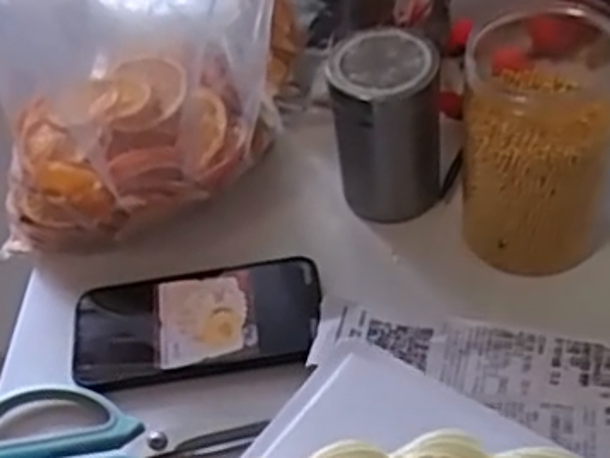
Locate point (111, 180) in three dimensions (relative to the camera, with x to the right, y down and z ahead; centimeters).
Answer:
(-11.1, -2.7, 56.4)

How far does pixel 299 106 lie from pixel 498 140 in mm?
194

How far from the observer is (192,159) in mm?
607

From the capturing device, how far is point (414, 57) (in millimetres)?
561

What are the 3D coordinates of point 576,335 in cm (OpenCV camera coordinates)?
(15.3, 6.0, 53.1)

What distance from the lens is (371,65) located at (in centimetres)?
56.2

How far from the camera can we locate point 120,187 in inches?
22.78

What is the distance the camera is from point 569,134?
51.7cm

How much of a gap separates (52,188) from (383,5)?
23.5 centimetres

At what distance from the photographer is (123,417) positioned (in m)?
0.527

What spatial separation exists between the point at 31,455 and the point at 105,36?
289 mm

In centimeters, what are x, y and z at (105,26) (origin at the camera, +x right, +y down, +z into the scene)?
(-13.2, -13.2, 65.7)

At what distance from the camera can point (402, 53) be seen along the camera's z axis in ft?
1.852

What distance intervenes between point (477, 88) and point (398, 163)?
0.092m

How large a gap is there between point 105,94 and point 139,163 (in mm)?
75

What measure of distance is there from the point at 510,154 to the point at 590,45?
182 mm

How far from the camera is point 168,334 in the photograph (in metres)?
0.567

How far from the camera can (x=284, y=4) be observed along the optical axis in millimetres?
632
